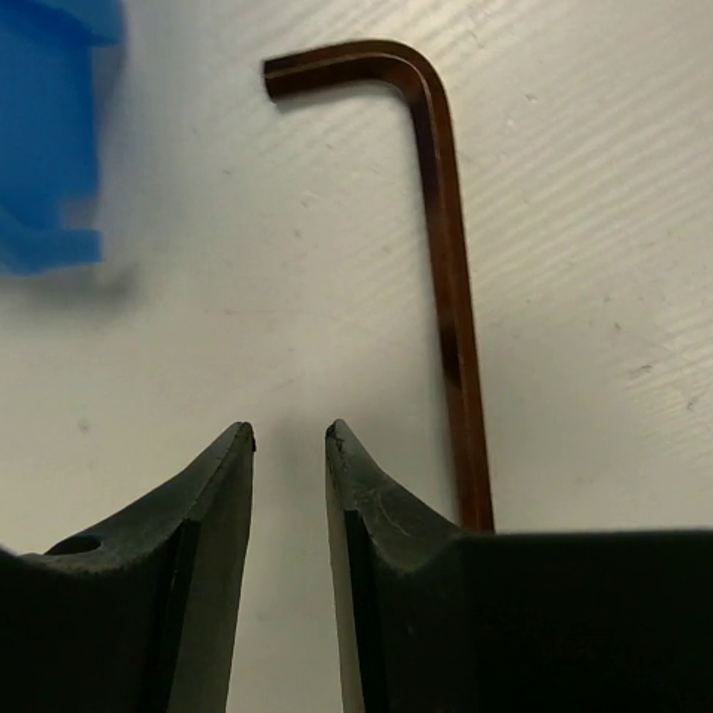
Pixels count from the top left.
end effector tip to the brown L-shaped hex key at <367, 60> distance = 9.9 centimetres
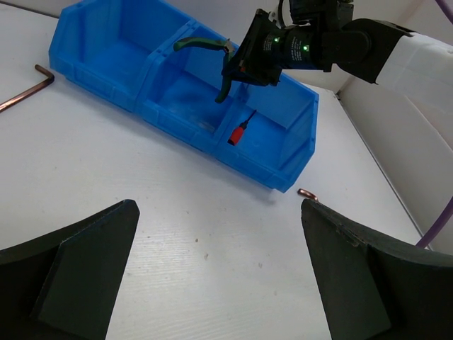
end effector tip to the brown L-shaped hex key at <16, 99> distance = 43.5 centimetres
